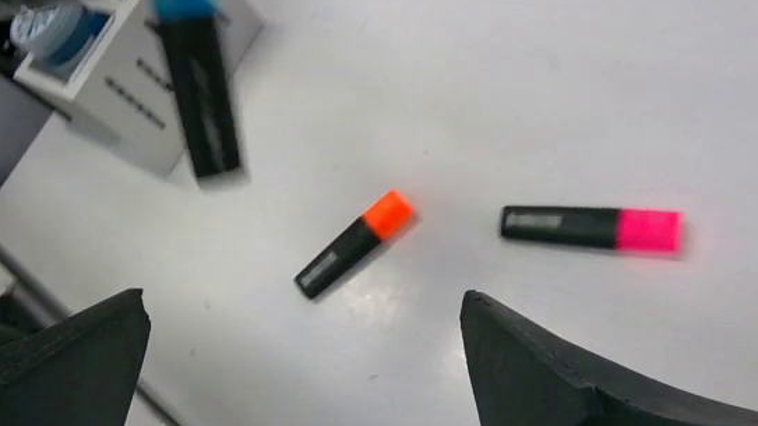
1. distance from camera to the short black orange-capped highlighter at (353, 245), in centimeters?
41.1 cm.
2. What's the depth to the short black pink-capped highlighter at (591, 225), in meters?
0.340 m.
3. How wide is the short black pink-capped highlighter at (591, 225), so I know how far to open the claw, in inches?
1.0 in.
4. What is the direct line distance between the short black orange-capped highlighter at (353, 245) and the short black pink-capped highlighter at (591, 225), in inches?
6.4 in.
